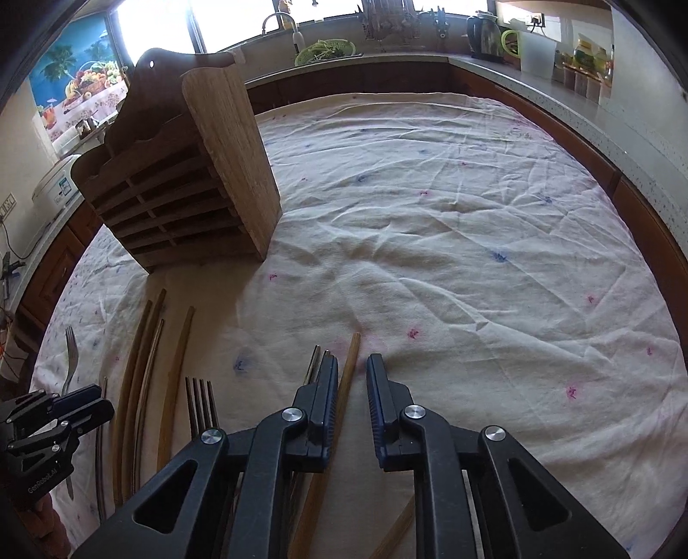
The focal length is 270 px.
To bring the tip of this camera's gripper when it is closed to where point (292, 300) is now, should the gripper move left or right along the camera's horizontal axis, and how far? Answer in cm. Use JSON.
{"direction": "left", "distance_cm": 3.5}

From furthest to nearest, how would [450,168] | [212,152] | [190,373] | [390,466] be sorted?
[450,168] > [190,373] > [212,152] > [390,466]

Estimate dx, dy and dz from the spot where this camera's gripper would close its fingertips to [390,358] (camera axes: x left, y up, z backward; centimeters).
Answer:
(-1.9, 0.5, 0.2)

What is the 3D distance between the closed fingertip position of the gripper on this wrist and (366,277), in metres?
0.056

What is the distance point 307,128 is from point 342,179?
0.577ft

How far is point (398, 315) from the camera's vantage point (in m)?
0.140

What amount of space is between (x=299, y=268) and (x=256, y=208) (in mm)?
53

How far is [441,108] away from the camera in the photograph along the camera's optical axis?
307 millimetres

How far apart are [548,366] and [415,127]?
30.8 centimetres

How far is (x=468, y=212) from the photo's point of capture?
177 mm

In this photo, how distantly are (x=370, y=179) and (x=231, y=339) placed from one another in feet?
0.566

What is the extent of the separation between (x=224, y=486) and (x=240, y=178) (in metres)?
0.161

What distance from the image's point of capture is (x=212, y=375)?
13.6 centimetres

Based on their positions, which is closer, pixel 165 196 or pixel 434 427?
pixel 434 427

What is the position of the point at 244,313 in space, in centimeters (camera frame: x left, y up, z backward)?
(6.6, -1.1, -15.8)

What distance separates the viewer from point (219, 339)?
14.9 centimetres

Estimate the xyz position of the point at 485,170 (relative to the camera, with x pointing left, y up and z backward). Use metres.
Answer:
(-0.129, 0.118, -0.208)

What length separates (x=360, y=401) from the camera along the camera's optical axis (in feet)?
0.387

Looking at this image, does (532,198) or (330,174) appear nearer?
(532,198)

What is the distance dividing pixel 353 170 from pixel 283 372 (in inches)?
7.57

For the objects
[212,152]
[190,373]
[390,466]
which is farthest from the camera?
[190,373]

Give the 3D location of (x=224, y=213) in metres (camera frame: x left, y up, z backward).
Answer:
(0.079, 0.052, -0.149)

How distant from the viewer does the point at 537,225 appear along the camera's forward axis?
0.525 ft

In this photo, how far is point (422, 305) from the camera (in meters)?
0.141

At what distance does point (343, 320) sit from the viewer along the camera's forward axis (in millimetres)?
144

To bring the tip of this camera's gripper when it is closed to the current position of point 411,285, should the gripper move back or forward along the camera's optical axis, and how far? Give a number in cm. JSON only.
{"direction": "forward", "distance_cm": 2.0}
